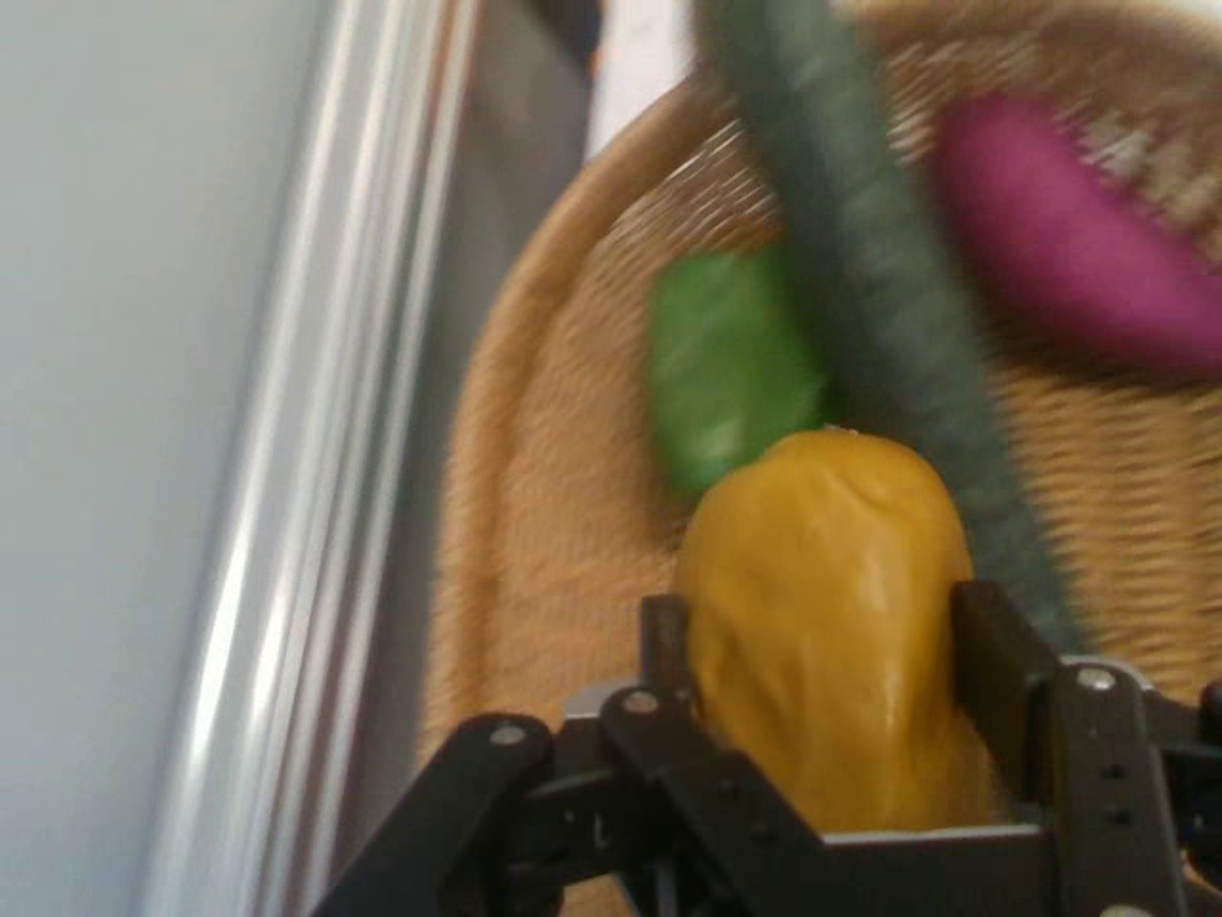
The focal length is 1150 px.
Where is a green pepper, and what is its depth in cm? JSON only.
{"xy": [736, 371], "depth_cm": 33.7}
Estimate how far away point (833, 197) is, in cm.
29.7
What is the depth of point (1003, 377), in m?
0.359
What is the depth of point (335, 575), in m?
0.572
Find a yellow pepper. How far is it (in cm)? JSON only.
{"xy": [821, 558], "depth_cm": 17.7}
